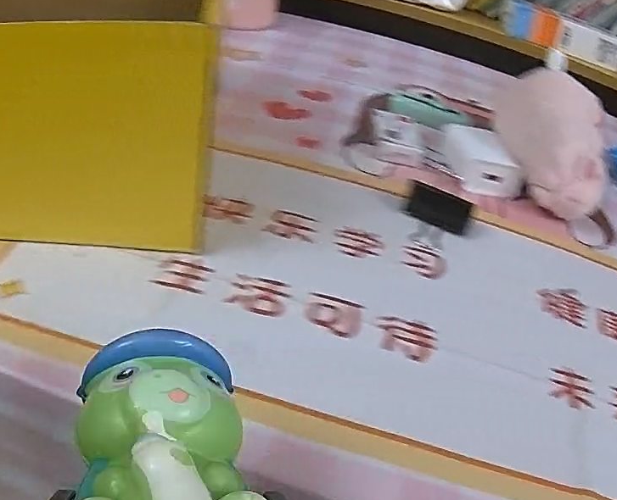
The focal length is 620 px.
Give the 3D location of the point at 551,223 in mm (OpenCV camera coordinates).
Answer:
(169, -23, 419)

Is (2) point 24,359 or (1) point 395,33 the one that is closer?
(2) point 24,359

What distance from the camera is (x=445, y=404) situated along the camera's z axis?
0.27 metres

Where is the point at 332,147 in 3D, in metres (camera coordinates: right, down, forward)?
(0.018, -0.071, 0.438)

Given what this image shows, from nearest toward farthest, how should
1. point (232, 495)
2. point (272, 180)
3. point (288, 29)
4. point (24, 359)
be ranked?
point (232, 495) → point (24, 359) → point (272, 180) → point (288, 29)

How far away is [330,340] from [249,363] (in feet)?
0.13

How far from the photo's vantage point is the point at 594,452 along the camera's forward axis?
0.26m

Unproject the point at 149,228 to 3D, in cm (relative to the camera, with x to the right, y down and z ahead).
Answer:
(-7.6, -1.1, 30.1)

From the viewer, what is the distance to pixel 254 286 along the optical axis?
303 mm

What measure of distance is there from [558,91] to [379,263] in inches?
7.83

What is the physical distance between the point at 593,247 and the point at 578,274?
4.6 cm

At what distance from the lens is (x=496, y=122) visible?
44.6cm

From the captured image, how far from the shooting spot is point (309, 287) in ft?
1.02

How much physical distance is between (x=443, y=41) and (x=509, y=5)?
0.10 m

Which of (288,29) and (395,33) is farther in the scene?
(395,33)

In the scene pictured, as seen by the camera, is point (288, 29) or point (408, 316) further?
point (288, 29)

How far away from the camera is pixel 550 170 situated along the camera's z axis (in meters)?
0.40

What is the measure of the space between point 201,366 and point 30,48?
169mm

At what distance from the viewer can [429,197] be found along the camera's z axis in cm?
37.7

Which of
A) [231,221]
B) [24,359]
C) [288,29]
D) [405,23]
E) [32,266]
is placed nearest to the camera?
[24,359]

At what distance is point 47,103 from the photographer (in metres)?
0.26

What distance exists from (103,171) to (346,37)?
1.490 feet

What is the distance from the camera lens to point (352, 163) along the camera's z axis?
424 millimetres
